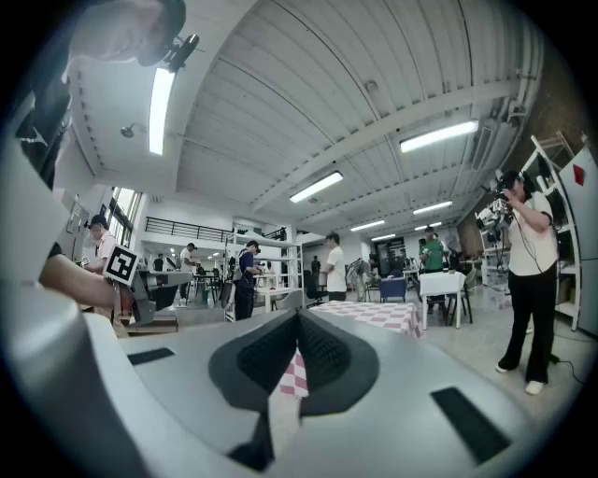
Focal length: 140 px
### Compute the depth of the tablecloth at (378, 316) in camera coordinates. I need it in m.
0.704 meters

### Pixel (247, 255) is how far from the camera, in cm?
228.5 centimeters

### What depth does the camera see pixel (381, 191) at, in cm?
324.4 centimeters

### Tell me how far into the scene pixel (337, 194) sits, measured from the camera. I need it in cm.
353.4 centimeters

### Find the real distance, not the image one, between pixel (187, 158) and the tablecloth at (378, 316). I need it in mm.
3271 millimeters

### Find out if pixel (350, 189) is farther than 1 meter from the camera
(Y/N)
Y

